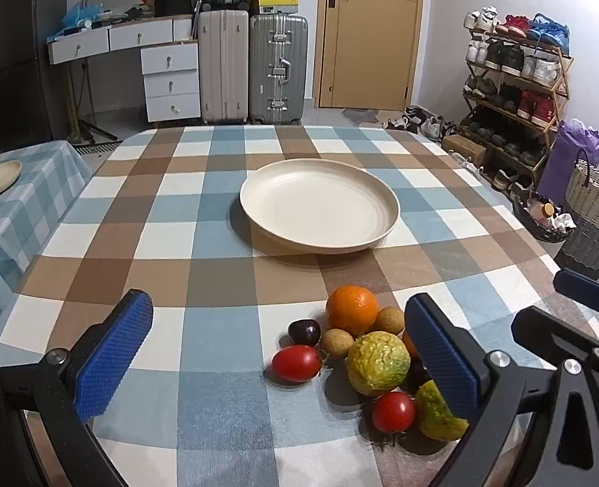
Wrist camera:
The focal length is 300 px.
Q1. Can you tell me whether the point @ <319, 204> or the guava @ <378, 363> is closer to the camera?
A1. the guava

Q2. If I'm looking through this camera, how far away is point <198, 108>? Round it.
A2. approx. 76 inches

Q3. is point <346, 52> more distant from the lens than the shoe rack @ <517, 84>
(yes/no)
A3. yes

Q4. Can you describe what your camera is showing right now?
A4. A plate and a cluster of assorted fruit sit on a table with a checked cloth, with gripper fingers in the foreground and suitcases, drawers, a door and a shoe rack in the background.

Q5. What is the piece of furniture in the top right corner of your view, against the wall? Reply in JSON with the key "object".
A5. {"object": "shoe rack"}

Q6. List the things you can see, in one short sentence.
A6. I can see a cream plate, assorted fruit, red tomatoes, a checked tablecloth, two suitcases, white drawers, a wooden door, a shoe rack and gripper fingers.

